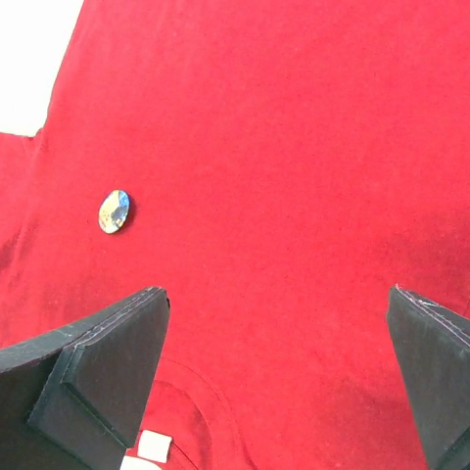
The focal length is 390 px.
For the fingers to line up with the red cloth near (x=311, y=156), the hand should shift 0.033 m to the right.
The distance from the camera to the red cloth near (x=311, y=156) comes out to 0.339 m.
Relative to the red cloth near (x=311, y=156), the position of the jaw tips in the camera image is lower.
